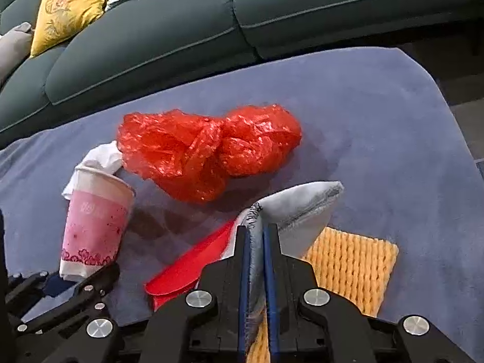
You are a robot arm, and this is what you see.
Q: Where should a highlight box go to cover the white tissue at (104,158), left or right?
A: left
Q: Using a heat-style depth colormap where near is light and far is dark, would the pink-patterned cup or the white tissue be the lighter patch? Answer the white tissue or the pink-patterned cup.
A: the pink-patterned cup
